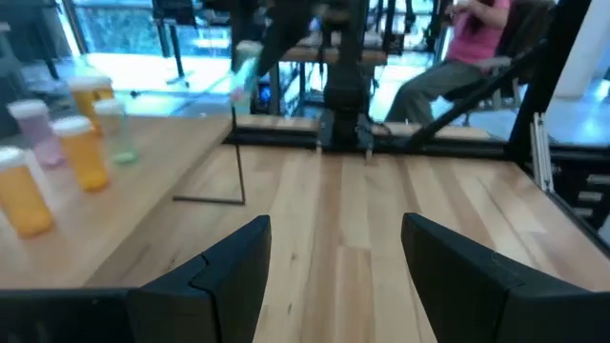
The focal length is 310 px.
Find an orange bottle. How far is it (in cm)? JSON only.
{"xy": [72, 128], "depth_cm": 24.4}
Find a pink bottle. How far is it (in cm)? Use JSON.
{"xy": [29, 110], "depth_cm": 28.5}
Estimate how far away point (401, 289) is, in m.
0.37
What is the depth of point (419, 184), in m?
0.57
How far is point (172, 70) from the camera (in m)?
4.31
